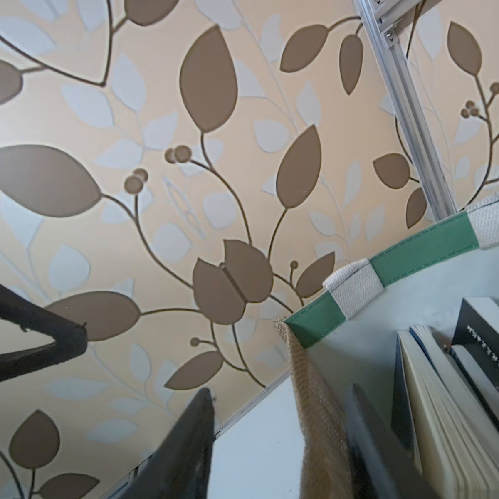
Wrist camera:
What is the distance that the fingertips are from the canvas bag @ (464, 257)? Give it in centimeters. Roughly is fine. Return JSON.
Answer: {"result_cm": 18}
